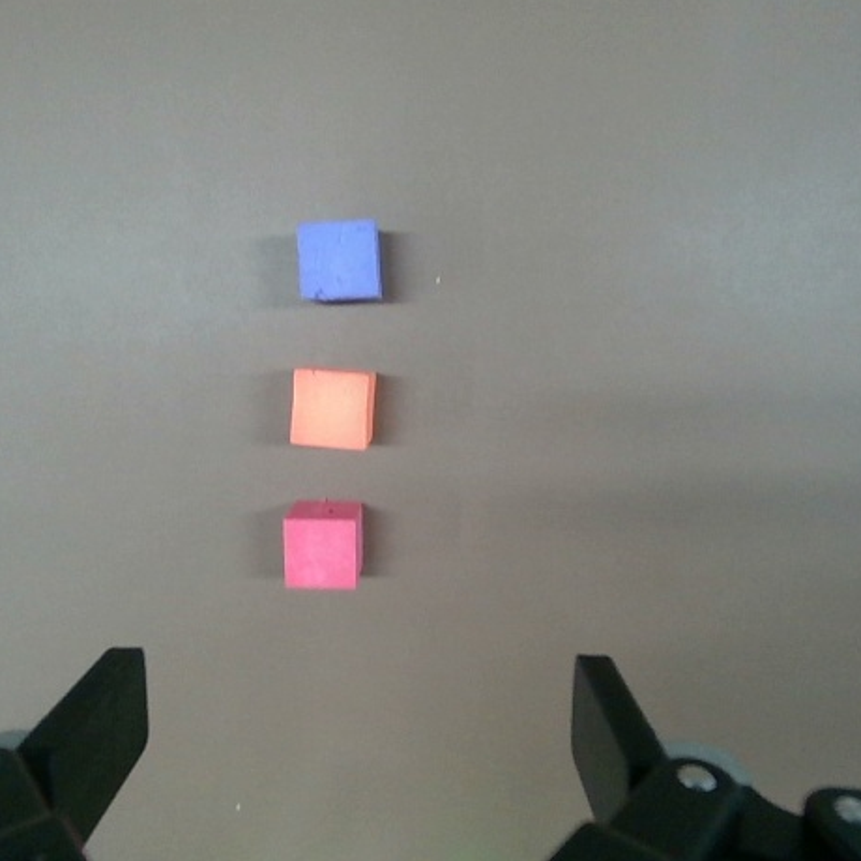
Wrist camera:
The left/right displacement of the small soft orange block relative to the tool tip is 50 millimetres left.
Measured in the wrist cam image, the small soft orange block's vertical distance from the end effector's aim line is 43 millimetres up.
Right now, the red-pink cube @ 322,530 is 437 millimetres from the gripper tips.
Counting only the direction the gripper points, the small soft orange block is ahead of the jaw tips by 427 millimetres.
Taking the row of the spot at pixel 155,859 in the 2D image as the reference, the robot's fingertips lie above it.
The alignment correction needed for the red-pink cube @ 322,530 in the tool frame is 59 millimetres left and 65 millimetres down.
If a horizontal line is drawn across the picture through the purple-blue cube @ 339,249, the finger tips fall below it.
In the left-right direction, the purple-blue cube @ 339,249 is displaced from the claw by 42 millimetres left.
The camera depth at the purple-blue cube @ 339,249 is 566 millimetres.
